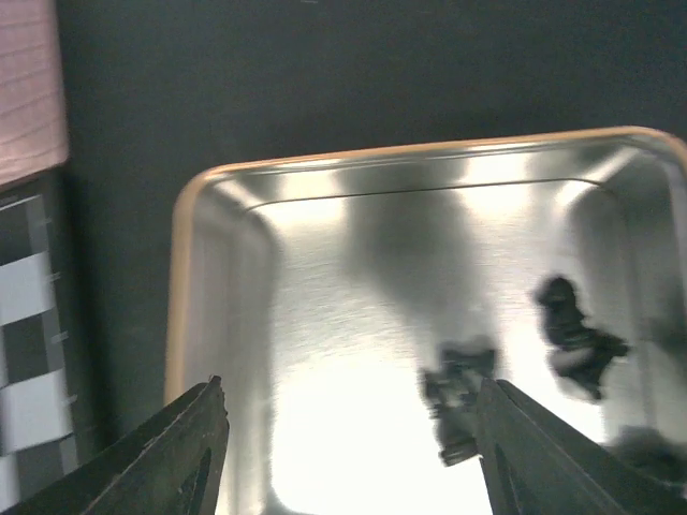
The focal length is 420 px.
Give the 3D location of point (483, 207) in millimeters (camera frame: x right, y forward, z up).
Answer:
(68, 197, 24)

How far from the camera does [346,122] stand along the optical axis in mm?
220

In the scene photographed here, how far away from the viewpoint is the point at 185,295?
15.9 centimetres

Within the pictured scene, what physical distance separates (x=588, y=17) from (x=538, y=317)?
0.498 ft

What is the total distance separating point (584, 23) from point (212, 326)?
0.232m

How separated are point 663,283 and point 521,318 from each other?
5.5cm

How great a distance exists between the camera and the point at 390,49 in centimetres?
22.2

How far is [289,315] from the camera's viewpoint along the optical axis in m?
0.206

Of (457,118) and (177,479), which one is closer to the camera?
(177,479)

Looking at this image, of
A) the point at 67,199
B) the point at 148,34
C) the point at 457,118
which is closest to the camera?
the point at 457,118

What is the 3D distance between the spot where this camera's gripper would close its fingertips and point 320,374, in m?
0.106

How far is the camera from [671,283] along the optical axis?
0.522 feet

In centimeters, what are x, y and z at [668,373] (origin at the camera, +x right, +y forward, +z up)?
(12.9, 16.3, -4.5)

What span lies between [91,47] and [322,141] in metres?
0.165

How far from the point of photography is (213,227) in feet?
0.605

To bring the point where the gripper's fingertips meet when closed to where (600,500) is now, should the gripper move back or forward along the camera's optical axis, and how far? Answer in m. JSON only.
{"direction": "back", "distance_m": 0.045}

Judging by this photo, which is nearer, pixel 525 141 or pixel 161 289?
pixel 525 141

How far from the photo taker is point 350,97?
222 millimetres

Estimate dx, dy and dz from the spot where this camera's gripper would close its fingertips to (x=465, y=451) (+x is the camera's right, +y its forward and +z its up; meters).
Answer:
(0.050, 0.080, -0.048)

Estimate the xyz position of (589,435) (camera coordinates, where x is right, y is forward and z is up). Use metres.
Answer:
(0.105, 0.174, -0.074)

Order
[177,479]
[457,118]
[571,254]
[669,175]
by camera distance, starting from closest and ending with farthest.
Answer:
1. [177,479]
2. [669,175]
3. [571,254]
4. [457,118]

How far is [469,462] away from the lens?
0.599 ft

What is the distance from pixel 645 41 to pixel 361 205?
15.8 cm

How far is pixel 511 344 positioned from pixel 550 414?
0.121 meters

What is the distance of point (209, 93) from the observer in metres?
0.237

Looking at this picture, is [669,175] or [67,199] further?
[67,199]

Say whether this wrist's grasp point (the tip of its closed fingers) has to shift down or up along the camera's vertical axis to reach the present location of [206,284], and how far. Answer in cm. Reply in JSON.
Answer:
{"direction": "up", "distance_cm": 2.2}
